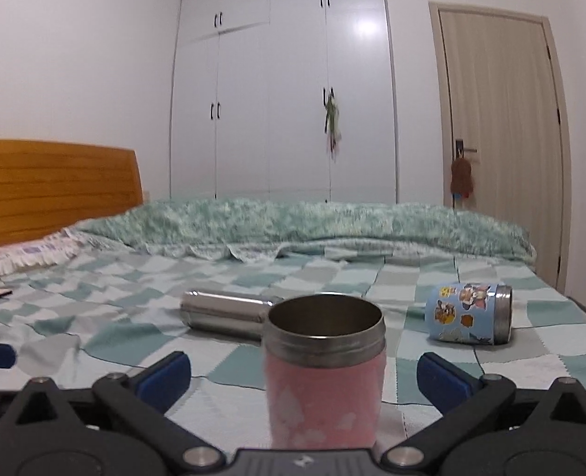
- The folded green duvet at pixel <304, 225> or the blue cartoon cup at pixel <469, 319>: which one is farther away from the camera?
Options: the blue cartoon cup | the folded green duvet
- the folded green duvet
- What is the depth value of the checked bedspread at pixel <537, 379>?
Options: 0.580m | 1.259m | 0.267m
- 0.267m
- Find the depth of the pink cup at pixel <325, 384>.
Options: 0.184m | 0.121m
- 0.184m
